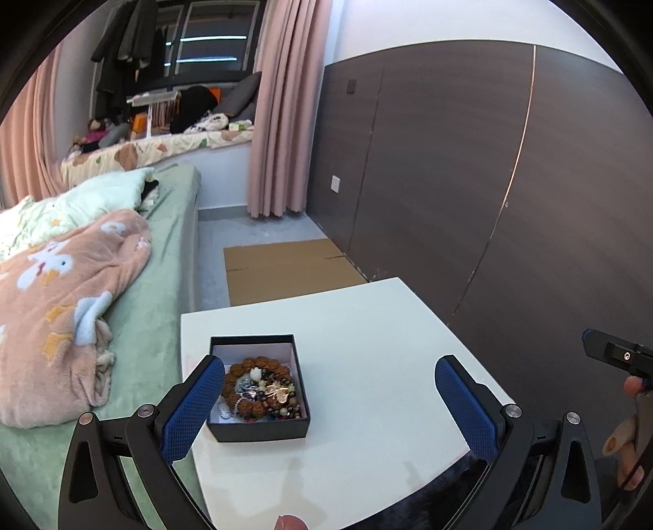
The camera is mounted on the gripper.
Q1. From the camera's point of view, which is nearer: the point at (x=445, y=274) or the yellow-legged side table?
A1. not in view

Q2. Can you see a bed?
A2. yep

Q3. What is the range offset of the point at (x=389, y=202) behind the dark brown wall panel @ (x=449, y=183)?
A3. 0.308 m

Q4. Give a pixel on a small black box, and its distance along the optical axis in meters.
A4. (x=258, y=427), 0.211 m

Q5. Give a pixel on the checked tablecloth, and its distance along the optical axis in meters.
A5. no checked tablecloth in this image

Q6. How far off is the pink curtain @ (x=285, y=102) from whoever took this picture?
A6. 1.247 m

